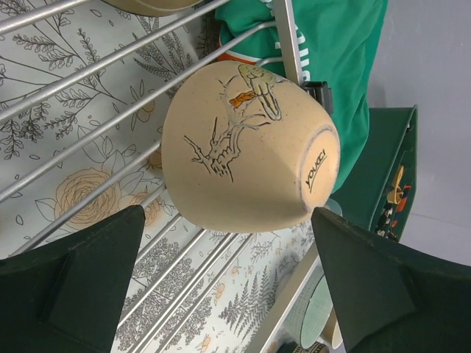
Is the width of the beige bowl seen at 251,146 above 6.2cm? yep
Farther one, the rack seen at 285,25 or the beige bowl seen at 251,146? The rack is more distant.
